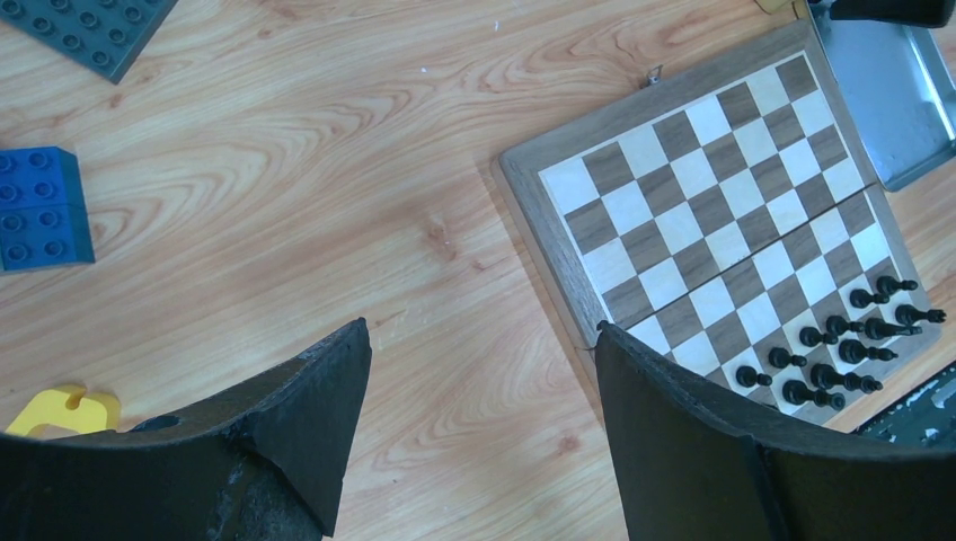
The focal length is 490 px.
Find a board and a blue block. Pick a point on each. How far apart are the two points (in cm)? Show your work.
Board: at (711, 228), depth ≈ 35.3 cm
Blue block: at (44, 231), depth ≈ 25.9 cm
Gap across the image ≈ 40.2 cm
Depth gap = 35.3 - 25.9 = 9.4 cm
Straight-line distance = √(gap across the image² + depth gap²) = √(40.2² + 9.4²) = 41.3 cm
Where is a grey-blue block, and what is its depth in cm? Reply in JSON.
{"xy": [97, 30], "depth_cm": 27.8}
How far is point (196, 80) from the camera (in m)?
0.298
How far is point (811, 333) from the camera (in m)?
0.366
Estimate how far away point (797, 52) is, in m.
0.381
